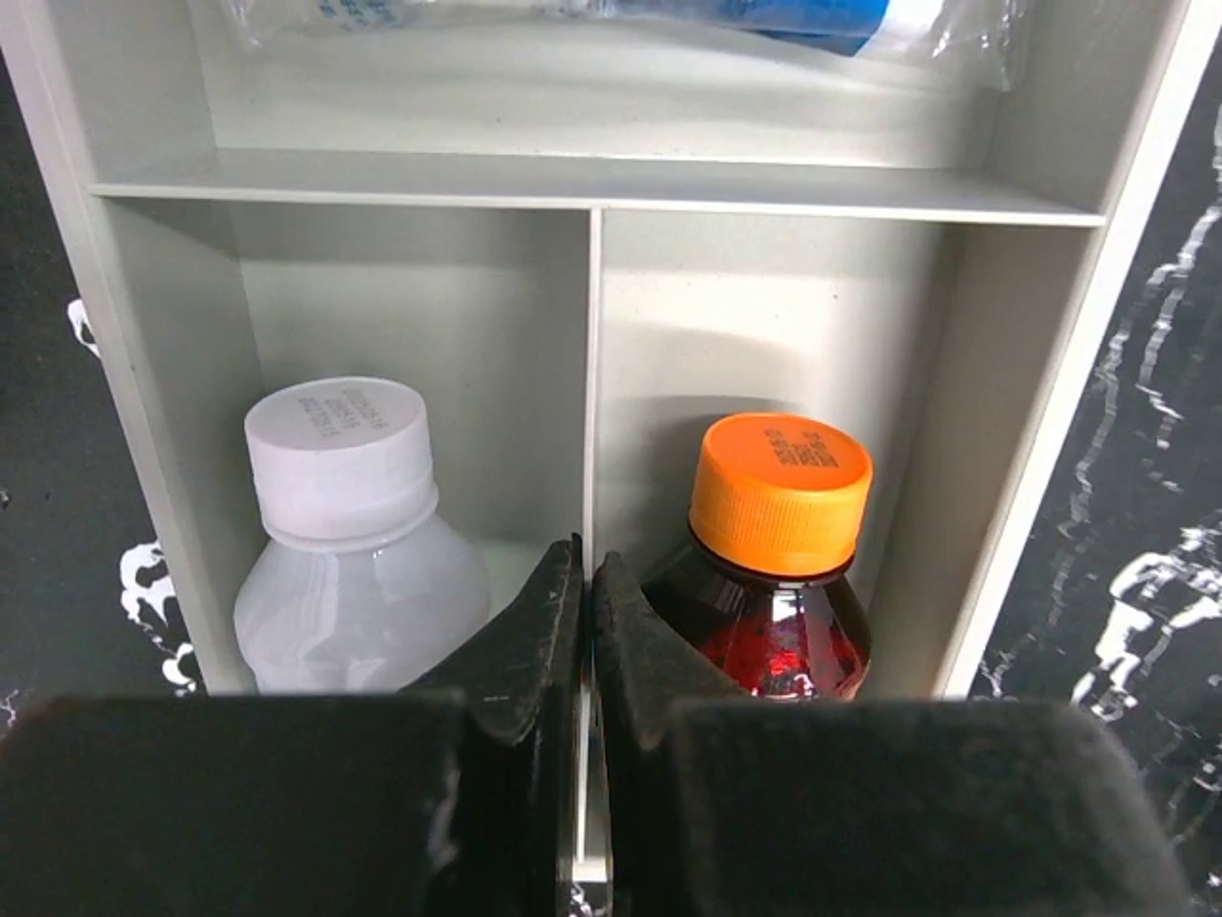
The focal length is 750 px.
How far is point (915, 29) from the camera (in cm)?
14.1
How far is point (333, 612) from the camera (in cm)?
12.8
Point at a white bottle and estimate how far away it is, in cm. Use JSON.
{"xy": [367, 591], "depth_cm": 12.9}
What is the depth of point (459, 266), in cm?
15.8
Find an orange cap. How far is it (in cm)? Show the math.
Location: (783, 478)
Edges: (695, 477), (864, 511)
Apparent span = √((864 - 695)² + (511 - 477)²) = 172 px
True span ≈ 3.0 cm
Depth = focal length · true span / apparent span = 750 · 3.0 / 172 = 13.1 cm
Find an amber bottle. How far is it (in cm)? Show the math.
Location: (757, 593)
Edges: (675, 554), (852, 556)
Apparent span = √((852 - 675)² + (556 - 554)²) = 177 px
True span ≈ 3.2 cm
Depth = focal length · true span / apparent span = 750 · 3.2 / 177 = 13.6 cm
